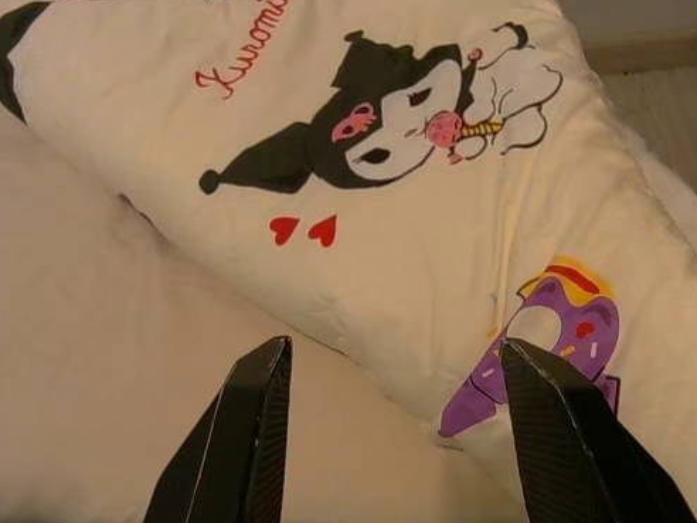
Judge whether the spot at (80,404) lies more than 30 inches away from the camera. Answer: No
Is the spot at (388,289) located more distant from the camera compared to the spot at (4,220)? Answer: No
Which is closer to where the photo was taken from, the spot at (437,125) or the spot at (258,2)? Answer in a sentence. Answer: Of the spot at (437,125) and the spot at (258,2), nearest the camera position is the spot at (437,125).
How distant is the spot at (258,2) from the spot at (80,404)? No need to be exact. Answer in a sentence. Answer: The spot at (258,2) lies at a distance from the spot at (80,404) of about 17 inches.
Nearer to camera: the spot at (75,289), or the spot at (400,206)? Answer in a sentence. Answer: For the spot at (75,289) versus the spot at (400,206), closer to the camera is the spot at (400,206).
